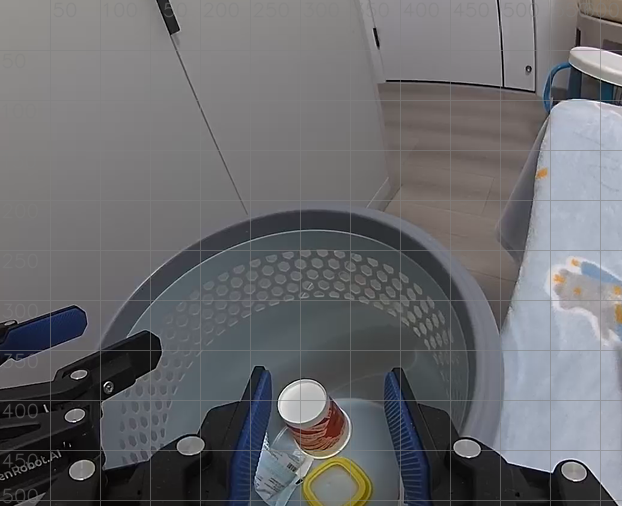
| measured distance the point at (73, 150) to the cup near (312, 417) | 39.1 centimeters |
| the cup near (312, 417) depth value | 34.2 centimeters |
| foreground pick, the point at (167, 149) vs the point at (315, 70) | The point at (167, 149) |
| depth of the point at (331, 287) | 31.6 centimeters |
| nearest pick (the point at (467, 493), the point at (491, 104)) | The point at (467, 493) |
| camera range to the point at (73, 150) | 34.4 centimeters |
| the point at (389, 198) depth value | 105.3 centimeters |
